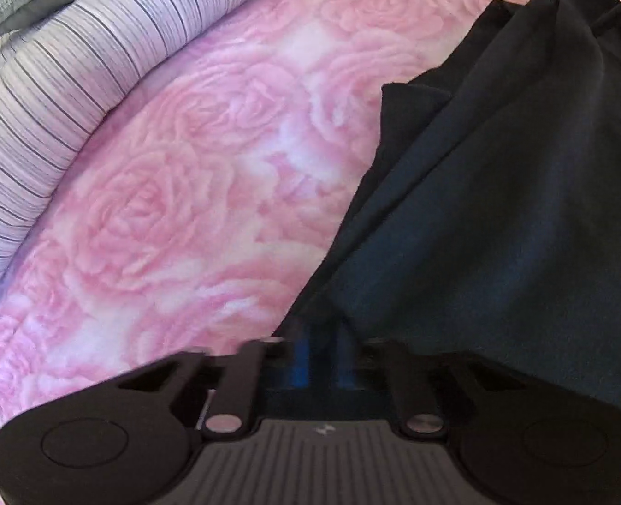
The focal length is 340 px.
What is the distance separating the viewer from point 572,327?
12.6 centimetres

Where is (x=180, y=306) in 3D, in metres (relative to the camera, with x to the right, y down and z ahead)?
(-0.074, 0.030, 0.185)

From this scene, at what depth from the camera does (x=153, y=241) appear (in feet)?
0.651

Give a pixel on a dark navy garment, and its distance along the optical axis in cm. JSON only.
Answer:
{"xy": [538, 205], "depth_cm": 14.0}

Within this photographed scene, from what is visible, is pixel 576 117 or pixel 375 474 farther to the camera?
pixel 576 117

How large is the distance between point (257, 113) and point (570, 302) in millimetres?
216

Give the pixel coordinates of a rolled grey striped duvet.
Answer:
(40, 100)

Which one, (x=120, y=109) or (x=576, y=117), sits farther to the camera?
(x=120, y=109)

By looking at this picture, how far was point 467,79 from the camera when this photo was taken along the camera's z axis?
0.175 m

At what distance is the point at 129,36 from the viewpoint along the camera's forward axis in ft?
0.693

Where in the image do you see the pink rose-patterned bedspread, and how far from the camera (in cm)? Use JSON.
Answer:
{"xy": [184, 188], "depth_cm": 20.7}

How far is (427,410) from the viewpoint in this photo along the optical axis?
0.066 metres

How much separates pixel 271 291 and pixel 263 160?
3.20 inches

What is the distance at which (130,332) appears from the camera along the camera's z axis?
182 millimetres

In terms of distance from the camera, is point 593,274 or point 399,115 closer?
point 593,274

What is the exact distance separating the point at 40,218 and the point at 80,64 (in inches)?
5.22

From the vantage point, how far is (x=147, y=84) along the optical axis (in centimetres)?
25.0

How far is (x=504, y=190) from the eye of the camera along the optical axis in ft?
0.494

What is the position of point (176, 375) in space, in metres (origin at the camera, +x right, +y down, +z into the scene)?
(-0.034, 0.031, 0.080)

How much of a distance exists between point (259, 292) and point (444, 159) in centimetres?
12.0
